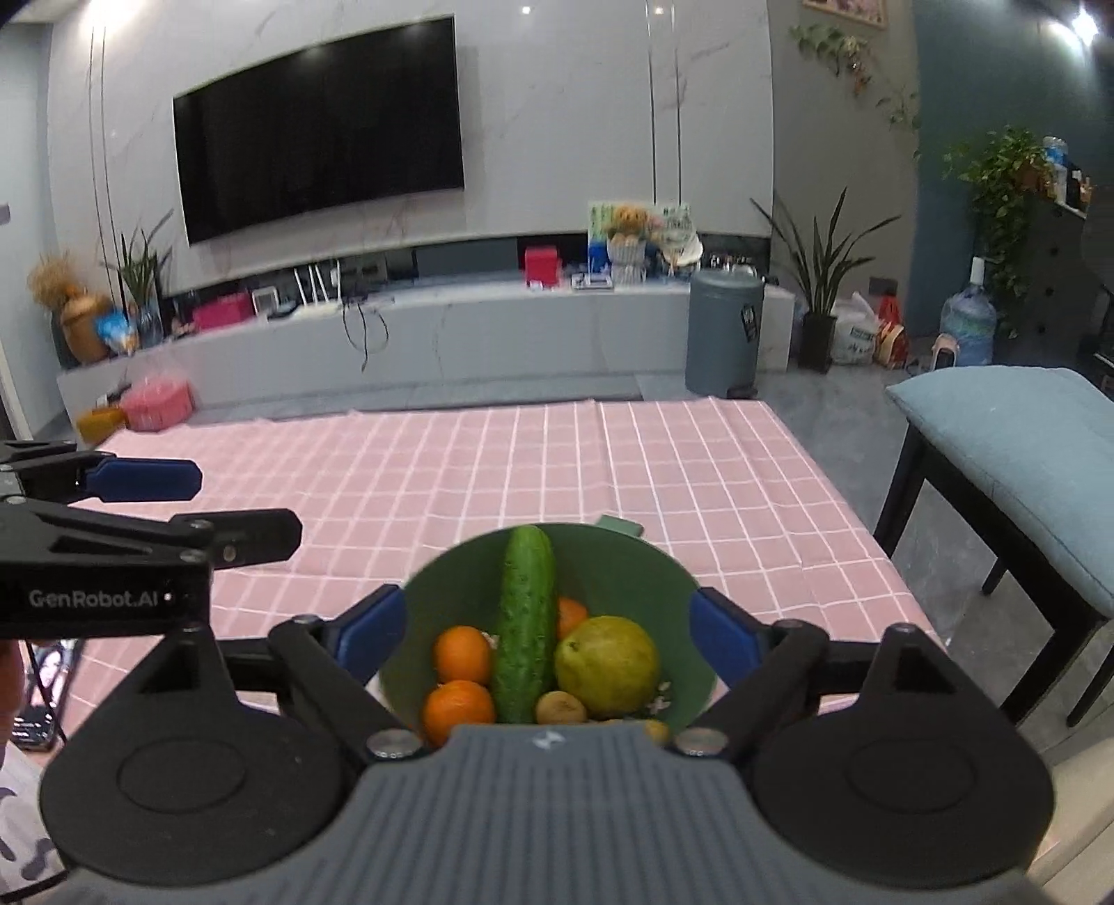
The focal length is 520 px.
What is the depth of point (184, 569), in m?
0.103
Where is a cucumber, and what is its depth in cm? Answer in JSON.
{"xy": [528, 604], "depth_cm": 32.0}
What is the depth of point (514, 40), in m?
1.438
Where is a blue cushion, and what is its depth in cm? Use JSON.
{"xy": [976, 410], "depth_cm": 46.2}
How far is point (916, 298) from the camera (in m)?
1.966
